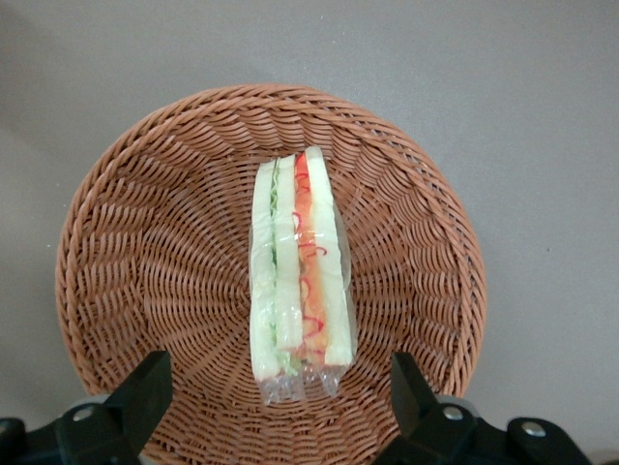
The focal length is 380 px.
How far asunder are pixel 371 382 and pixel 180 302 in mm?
165

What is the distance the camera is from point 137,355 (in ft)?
0.971

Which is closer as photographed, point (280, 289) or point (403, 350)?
point (280, 289)

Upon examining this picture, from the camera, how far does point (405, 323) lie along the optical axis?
11.45 inches

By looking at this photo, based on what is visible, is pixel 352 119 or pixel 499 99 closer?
pixel 352 119

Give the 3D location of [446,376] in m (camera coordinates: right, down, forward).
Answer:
(0.091, 0.094, 0.254)

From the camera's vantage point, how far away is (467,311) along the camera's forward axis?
0.238m

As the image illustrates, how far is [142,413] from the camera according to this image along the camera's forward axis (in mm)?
123

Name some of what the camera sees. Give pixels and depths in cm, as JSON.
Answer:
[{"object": "sandwich", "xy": [298, 267], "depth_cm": 19.8}, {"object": "basket", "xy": [144, 251], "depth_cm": 29.8}]

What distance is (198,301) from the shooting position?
297 mm

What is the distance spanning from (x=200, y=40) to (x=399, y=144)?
0.171 m

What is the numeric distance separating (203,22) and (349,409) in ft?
1.039

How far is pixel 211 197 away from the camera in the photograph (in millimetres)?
283

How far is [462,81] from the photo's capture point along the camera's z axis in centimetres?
27.1

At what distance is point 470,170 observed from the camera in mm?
281

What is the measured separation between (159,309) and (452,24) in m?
0.308

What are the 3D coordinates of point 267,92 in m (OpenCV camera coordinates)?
(-0.027, -0.088, 0.226)
